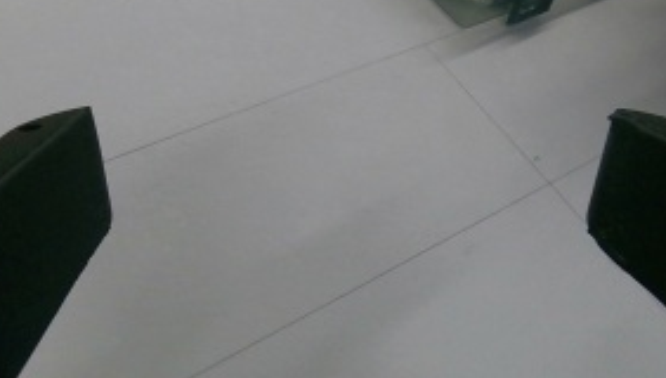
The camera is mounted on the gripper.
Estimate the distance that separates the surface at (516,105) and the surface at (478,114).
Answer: 2.1 centimeters.
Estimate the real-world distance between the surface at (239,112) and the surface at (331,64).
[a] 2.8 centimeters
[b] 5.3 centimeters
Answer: b
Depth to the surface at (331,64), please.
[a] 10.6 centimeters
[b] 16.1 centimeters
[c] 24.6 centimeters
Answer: c
